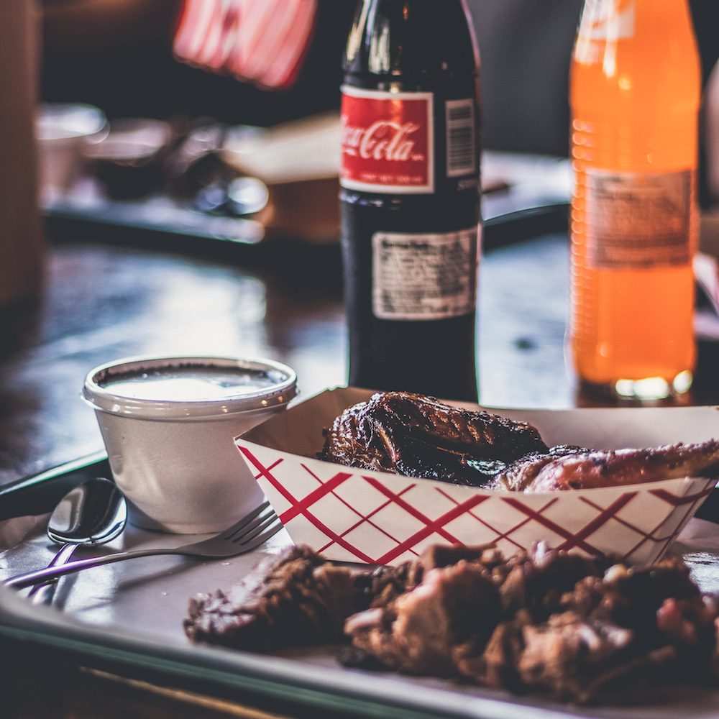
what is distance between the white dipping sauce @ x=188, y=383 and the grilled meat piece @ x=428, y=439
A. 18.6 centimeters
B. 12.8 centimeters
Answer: B. 12.8 centimeters
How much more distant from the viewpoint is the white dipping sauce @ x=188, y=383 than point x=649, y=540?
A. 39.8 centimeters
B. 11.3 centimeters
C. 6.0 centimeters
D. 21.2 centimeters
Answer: B. 11.3 centimeters
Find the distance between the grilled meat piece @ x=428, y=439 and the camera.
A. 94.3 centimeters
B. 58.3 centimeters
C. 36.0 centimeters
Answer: B. 58.3 centimeters
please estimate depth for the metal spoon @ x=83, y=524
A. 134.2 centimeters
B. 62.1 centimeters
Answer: B. 62.1 centimeters
